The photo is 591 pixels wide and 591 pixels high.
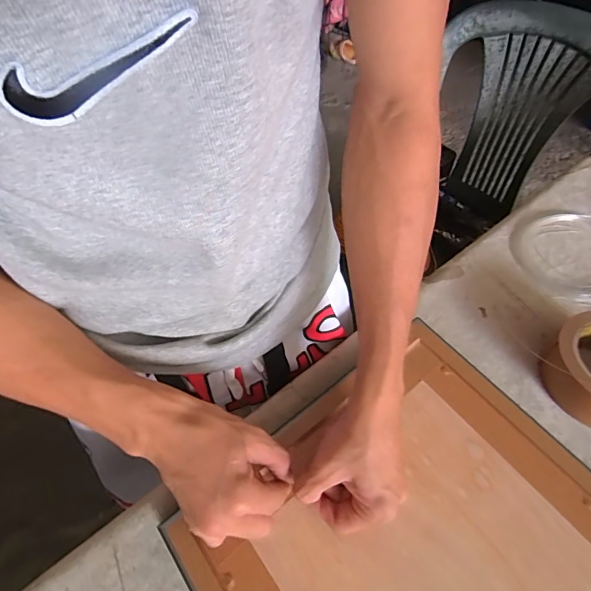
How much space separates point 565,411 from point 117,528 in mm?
426

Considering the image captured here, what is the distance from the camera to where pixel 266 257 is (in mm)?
331

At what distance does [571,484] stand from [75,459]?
1.150 m

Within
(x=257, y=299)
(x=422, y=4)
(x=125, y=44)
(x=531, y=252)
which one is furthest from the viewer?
(x=531, y=252)

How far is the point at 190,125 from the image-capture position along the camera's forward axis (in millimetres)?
191

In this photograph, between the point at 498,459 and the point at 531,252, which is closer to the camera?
the point at 498,459

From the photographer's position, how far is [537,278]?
51.3 cm

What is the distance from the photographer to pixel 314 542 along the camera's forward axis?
347 mm

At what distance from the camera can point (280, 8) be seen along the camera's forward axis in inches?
6.72

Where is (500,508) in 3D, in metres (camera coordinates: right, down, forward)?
(0.171, 0.176, 0.358)

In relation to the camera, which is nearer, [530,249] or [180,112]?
[180,112]

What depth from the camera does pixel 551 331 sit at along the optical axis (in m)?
0.466

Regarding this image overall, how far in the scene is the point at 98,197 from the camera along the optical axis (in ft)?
0.738

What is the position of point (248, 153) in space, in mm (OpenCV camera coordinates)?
(-24, -74, 213)

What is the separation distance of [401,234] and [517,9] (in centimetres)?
86.9

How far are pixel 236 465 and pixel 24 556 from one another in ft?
3.464

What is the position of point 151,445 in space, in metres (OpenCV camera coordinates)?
(-0.101, 0.104, 0.309)

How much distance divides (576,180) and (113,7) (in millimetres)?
717

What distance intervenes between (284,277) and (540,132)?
92.5cm

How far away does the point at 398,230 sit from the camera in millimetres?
303

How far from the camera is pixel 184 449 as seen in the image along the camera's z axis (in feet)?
0.984

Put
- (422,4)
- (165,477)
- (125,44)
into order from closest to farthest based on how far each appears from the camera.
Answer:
(125,44) < (422,4) < (165,477)
